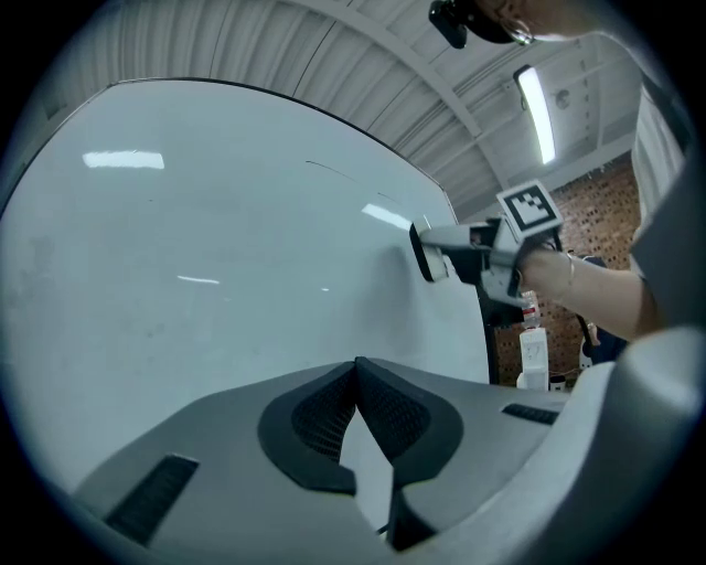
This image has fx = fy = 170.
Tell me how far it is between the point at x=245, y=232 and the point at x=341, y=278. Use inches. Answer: roughly 4.6in
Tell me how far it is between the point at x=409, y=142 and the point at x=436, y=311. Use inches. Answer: roughly 70.8in
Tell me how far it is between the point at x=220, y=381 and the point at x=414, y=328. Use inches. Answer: roughly 9.8in
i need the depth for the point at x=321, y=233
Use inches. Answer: That's 7.9in.
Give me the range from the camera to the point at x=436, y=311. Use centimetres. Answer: It's about 29.2cm away.
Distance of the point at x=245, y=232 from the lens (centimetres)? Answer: Approximately 15.0cm.
